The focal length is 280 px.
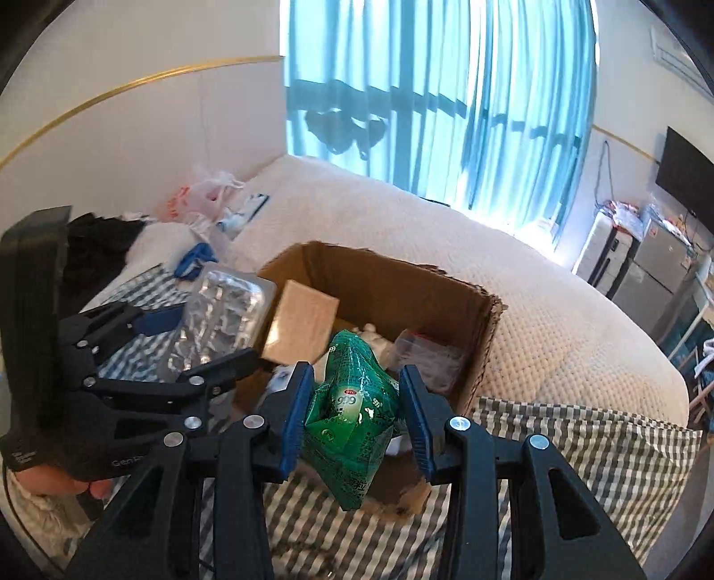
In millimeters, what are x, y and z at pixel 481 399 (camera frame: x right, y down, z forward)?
(162, 130, 310)

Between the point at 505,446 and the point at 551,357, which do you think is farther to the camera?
the point at 551,357

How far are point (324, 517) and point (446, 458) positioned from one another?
0.265m

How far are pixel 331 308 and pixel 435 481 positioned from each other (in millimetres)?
289

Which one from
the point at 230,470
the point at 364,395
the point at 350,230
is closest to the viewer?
the point at 230,470

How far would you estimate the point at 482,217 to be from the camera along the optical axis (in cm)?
143.2

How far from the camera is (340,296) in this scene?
385 millimetres

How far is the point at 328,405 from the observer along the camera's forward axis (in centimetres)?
10.2

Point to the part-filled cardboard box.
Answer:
(482, 353)

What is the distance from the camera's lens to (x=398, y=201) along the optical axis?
0.664 m

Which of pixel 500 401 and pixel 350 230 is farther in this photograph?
pixel 350 230

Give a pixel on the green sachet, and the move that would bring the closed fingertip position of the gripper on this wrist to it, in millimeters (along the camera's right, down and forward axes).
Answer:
[353,411], offset (-2, 6, -33)

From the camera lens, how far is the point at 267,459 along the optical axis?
0.216ft

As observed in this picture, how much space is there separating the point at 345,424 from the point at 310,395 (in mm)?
19

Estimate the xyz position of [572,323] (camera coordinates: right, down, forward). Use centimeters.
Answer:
(35.8, 4.1, 34.7)

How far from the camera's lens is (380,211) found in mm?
634

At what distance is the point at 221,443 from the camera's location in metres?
0.066

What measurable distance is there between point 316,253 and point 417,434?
0.312 m

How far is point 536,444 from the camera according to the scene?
2.43 inches
